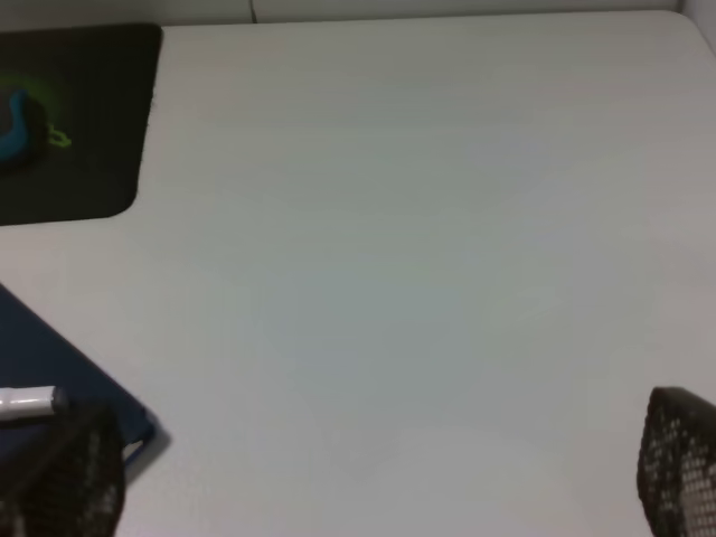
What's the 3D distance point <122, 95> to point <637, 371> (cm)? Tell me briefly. Just about 43.2 centimeters.
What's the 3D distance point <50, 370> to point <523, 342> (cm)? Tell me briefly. Just about 28.3 centimeters.
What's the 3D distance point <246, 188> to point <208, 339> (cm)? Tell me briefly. Just about 12.7 centimeters.
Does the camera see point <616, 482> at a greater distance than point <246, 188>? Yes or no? No
